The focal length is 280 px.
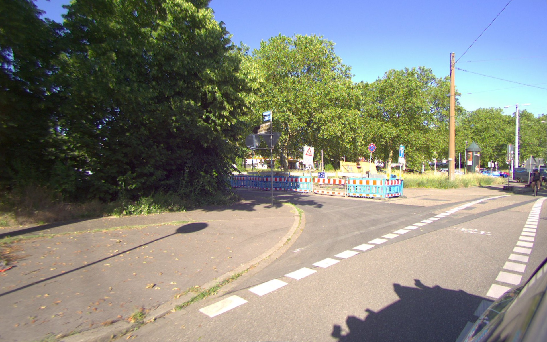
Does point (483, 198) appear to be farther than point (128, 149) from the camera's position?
Yes

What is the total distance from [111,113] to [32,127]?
226 centimetres

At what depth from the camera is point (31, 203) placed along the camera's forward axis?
718 centimetres

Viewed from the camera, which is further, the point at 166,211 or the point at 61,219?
the point at 166,211

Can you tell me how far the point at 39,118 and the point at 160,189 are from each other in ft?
14.9

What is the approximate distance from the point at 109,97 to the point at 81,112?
953 mm

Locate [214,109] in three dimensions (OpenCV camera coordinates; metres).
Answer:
(-2.07, -2.12, 10.60)

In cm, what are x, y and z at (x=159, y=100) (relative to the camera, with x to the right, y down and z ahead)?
(-421, -246, 1078)

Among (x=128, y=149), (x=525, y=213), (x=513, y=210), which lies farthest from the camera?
(x=513, y=210)

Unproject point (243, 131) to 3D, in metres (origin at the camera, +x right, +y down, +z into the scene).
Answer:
(-1.30, -1.71, 13.96)

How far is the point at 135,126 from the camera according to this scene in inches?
363

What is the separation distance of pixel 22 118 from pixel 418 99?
42005 millimetres

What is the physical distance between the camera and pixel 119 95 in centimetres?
873

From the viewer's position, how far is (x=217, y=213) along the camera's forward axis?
8.41m

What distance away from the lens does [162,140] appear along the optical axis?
9.82 m

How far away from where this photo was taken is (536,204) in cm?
1233

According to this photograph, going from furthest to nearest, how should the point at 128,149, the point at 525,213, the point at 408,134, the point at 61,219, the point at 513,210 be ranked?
1. the point at 408,134
2. the point at 513,210
3. the point at 525,213
4. the point at 128,149
5. the point at 61,219

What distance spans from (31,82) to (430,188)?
73.9 feet

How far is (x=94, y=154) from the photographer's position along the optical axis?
343 inches

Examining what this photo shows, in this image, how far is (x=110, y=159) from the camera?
9082 mm

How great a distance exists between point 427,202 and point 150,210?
38.3ft

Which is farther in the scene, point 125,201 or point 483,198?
point 483,198

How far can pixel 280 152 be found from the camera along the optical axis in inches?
2082
